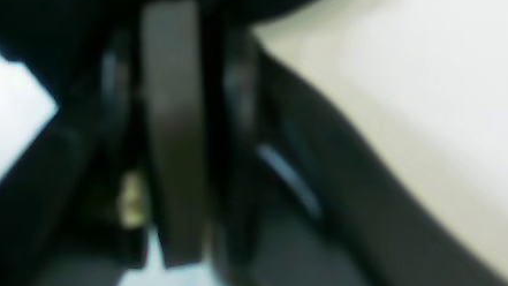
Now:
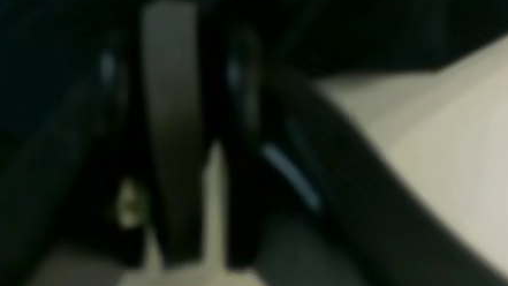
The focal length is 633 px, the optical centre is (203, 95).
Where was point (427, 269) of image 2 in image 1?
on the gripper
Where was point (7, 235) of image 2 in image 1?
on the gripper
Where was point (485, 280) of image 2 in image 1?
on the gripper
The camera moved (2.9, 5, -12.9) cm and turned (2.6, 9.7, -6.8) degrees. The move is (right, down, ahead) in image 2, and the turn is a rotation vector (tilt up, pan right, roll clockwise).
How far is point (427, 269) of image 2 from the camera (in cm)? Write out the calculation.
Same point in image 1: it moves with the camera, so can't triangulate
Depth ≈ 6.2 cm
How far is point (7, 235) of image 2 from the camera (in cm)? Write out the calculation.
Same point in image 1: it moves with the camera, so can't triangulate
Depth ≈ 6.8 cm
